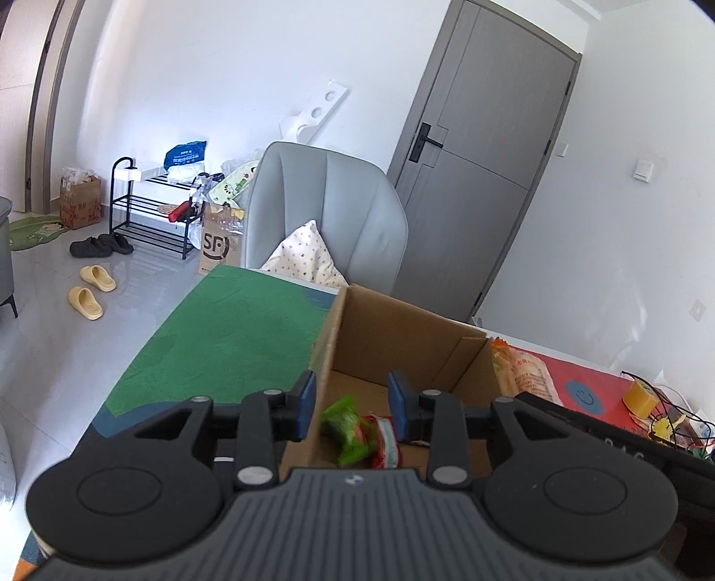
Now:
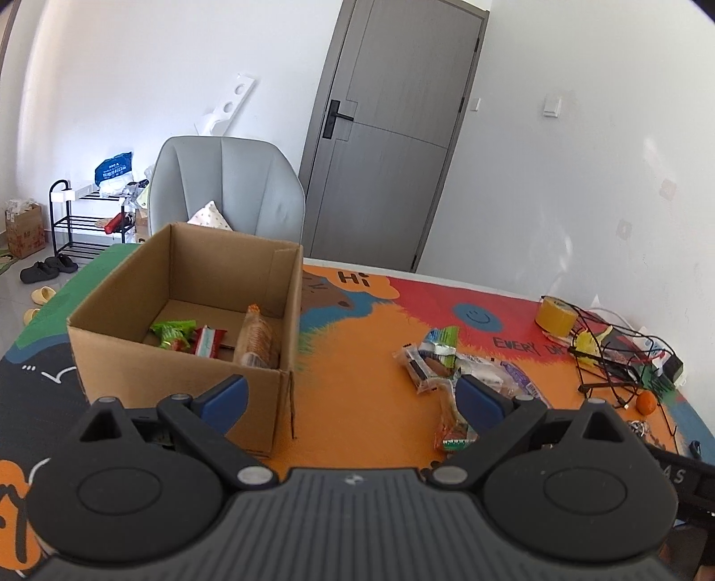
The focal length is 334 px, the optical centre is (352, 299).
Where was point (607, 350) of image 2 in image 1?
[675, 435]
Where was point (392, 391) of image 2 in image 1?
hidden
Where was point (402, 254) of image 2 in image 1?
[468, 289]
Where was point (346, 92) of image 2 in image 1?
[438, 117]
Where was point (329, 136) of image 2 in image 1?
[415, 160]
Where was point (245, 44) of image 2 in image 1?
[339, 49]
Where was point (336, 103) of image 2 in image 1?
[427, 127]
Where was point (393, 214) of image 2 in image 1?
[466, 248]
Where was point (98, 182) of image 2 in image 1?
[167, 167]
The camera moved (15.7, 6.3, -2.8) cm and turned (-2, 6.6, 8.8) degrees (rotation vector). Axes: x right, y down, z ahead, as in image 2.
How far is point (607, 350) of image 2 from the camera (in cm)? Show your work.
Same point in image 1: (675, 435)
Lens distortion: too large to triangulate
Depth ≈ 51.4 cm
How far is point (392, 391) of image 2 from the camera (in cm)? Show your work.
Same point in image 1: hidden, so can't triangulate
Depth ≈ 33.7 cm
